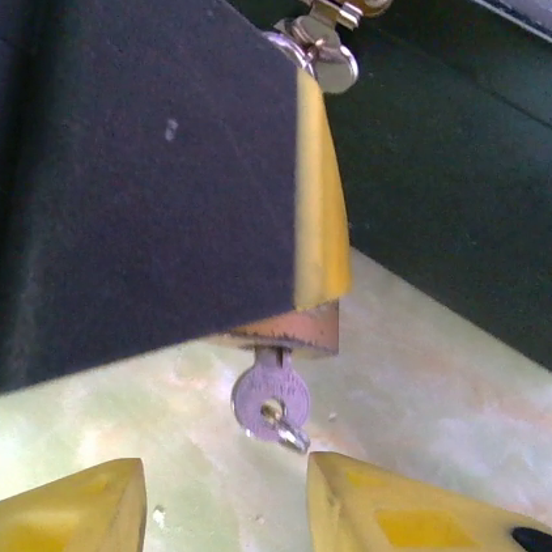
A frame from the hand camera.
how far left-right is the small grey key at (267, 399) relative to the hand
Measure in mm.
Right by 8 mm
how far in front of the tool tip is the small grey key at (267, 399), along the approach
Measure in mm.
Approx. 7 mm
